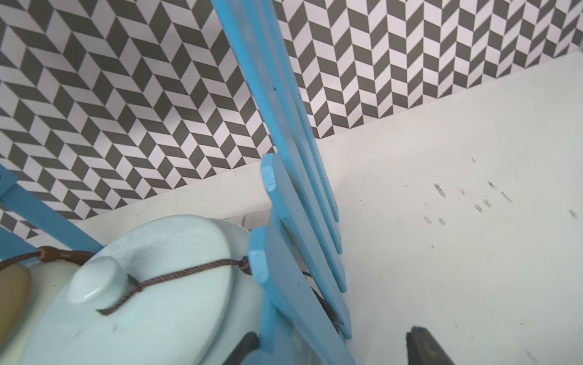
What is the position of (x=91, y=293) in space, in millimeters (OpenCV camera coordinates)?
(-99, 52, 147)

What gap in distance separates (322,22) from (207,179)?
0.881ft

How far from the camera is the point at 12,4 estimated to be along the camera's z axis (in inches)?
12.28

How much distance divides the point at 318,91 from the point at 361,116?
82 millimetres

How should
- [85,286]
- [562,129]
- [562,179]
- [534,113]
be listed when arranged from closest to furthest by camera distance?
[85,286] < [562,179] < [562,129] < [534,113]

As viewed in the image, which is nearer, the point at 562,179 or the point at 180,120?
the point at 562,179

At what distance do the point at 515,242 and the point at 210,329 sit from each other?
266 mm

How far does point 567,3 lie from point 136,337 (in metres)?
0.616

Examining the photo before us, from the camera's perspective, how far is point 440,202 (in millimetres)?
287

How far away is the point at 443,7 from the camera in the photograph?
1.146ft

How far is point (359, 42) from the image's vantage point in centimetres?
36.5

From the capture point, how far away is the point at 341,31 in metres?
0.356

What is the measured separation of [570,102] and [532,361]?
0.340 metres

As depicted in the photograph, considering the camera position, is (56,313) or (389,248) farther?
(389,248)

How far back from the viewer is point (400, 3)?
343 millimetres

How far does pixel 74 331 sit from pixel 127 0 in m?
0.315

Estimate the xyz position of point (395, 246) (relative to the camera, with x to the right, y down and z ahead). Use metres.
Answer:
(0.107, 0.060, 0.267)

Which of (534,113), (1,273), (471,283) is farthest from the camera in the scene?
(534,113)

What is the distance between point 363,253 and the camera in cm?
27.2

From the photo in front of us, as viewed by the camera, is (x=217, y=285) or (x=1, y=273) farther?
(x=1, y=273)

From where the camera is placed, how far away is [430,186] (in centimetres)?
30.5

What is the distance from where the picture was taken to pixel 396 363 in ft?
0.654

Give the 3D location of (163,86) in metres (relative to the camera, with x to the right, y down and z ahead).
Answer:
(-0.163, -0.116, 0.373)
